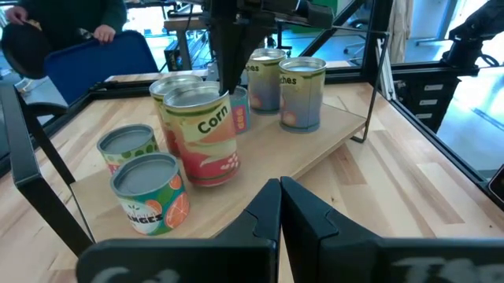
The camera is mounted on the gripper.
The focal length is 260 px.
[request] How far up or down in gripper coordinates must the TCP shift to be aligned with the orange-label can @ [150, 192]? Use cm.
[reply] It's 6.3 cm down.
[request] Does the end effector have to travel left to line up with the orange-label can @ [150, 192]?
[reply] Yes
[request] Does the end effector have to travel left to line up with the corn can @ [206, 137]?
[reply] Yes
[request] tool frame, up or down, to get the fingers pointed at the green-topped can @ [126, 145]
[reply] Move the gripper down.
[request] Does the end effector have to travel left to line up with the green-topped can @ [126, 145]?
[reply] Yes
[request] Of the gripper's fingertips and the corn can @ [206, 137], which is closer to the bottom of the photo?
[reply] The gripper's fingertips are nearer the bottom of the photo than the corn can @ [206, 137].
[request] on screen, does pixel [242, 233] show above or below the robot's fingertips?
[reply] Pixel [242, 233] appears below the robot's fingertips in the image.
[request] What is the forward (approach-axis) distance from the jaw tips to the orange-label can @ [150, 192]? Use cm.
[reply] Close to 10.2 cm.
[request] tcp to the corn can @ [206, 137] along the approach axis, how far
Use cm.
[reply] The corn can @ [206, 137]: 15.2 cm.
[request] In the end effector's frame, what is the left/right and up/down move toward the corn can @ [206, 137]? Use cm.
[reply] The gripper should go 6.0 cm left and 2.8 cm down.
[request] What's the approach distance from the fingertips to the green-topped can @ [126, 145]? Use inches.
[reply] That'd be 7.2 in.
